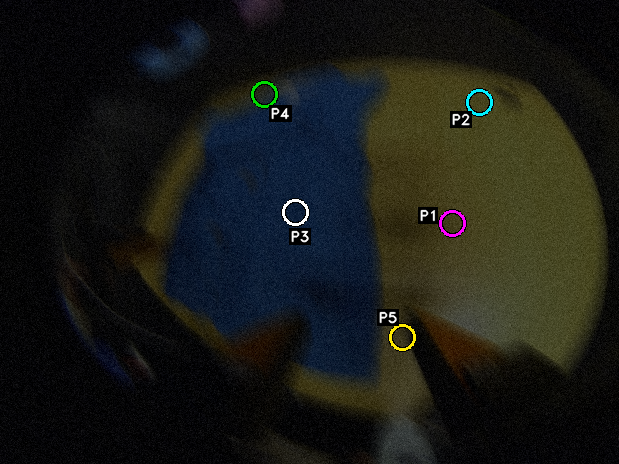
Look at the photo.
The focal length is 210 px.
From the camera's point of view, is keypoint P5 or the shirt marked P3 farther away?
The shirt marked P3
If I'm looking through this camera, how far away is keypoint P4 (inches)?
18.5 in
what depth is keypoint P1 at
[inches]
7.1 in
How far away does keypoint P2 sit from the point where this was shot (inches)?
7.6 in
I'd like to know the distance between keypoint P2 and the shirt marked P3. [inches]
15.1 in
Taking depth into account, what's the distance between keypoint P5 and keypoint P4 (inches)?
27.5 in
